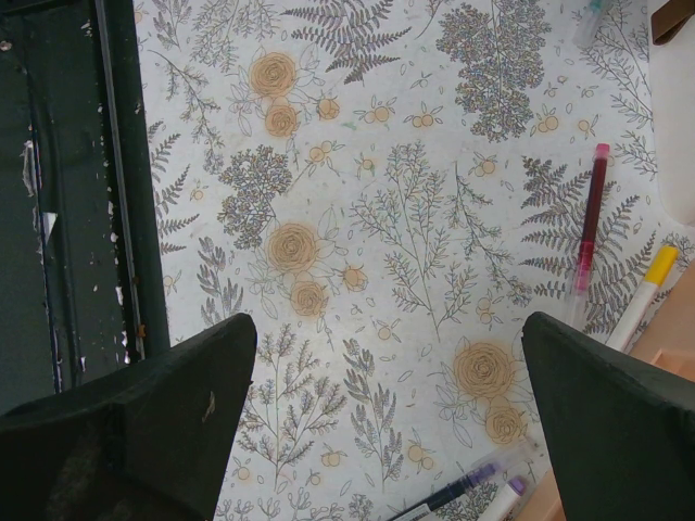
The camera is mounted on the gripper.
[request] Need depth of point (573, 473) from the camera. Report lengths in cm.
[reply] 10.4 cm
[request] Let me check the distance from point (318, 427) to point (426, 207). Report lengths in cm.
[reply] 18.4 cm
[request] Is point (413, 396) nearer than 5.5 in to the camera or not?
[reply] No
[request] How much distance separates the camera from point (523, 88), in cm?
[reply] 35.7 cm
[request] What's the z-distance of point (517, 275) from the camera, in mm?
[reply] 339 mm
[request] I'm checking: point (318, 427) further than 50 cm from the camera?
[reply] No
